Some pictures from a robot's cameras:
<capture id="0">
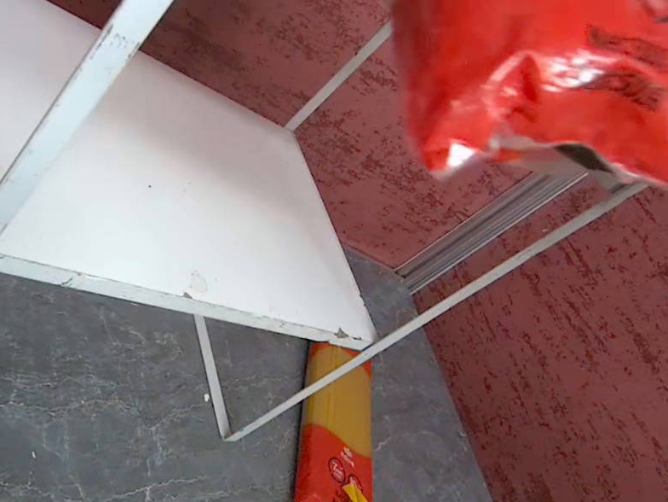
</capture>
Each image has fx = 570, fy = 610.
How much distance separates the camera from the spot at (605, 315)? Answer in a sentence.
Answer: It's roughly 33.1 inches from the lens.
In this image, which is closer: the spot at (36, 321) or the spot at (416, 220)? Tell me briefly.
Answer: The spot at (36, 321), by the look of it.
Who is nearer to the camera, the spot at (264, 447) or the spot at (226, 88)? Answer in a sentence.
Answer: The spot at (264, 447) is nearer the lens.
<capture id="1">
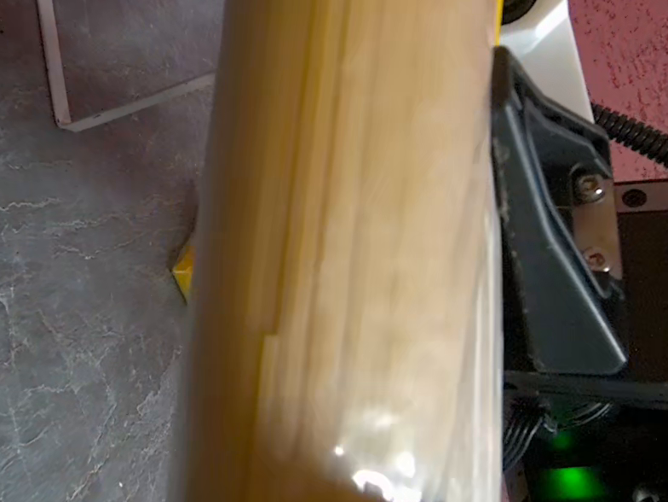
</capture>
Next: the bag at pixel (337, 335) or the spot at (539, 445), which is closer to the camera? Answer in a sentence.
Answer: The bag at pixel (337, 335) is closer.
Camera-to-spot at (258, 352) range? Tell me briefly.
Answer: Somewhere near 3.0 inches.
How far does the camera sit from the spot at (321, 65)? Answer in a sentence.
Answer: The depth is 3.1 inches.
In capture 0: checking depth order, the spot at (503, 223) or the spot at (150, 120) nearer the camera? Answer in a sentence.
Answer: It looks like the spot at (150, 120) is nearer.
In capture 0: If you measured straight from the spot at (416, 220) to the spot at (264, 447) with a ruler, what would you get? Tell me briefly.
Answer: Roughly 19.4 inches in a straight line.
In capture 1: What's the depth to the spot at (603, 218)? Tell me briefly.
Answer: Maybe 6.9 inches.
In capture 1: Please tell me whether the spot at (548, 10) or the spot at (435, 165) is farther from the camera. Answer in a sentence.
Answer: The spot at (548, 10) is the more distant one.
